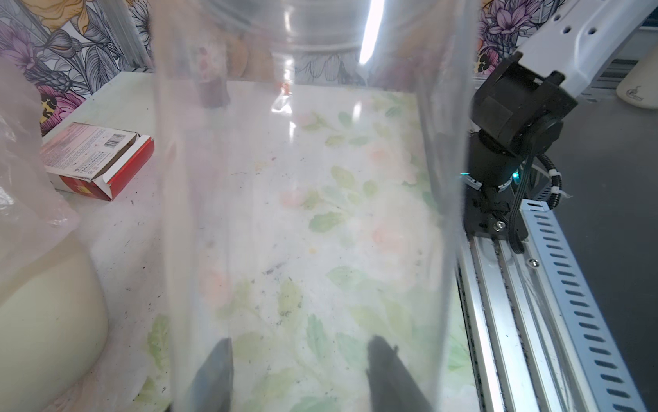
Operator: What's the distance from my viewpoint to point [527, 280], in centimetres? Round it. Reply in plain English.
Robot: Measured from the camera, point [527, 280] is 33cm away.
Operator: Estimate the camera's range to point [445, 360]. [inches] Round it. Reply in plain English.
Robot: From where the picture was taken, point [445, 360] is about 11in away.
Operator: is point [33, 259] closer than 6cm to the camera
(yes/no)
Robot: No
